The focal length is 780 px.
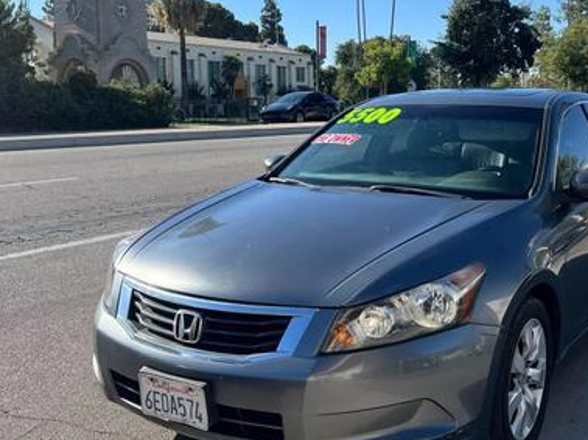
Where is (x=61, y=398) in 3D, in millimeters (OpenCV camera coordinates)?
(-1208, 931, 4234)

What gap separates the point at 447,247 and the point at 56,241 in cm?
572

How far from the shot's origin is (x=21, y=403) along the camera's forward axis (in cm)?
418

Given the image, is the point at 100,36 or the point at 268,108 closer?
the point at 268,108

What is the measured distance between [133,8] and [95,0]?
260 cm

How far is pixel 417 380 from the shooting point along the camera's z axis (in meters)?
2.79

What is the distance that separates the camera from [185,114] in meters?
47.1

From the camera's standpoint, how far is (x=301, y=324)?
2.81 metres

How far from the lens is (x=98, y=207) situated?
1001cm

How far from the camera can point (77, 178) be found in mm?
13076

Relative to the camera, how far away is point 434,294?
2891mm

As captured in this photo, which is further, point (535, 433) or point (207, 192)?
point (207, 192)

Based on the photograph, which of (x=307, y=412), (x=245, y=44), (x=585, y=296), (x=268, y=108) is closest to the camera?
(x=307, y=412)

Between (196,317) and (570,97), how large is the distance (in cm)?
290

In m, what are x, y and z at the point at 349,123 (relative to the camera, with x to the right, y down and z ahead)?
(0.35, -0.60, 4.82)

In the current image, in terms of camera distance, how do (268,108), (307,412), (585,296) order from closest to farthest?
(307,412)
(585,296)
(268,108)

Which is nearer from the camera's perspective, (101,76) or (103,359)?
(103,359)

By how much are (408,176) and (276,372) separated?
163 cm

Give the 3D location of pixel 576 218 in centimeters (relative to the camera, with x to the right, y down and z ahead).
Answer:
(145, -1, 390)

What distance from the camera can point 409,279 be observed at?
2885mm

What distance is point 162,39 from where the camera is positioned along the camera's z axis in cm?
6024

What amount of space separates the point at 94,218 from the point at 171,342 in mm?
6453

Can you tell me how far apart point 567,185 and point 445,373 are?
1541mm
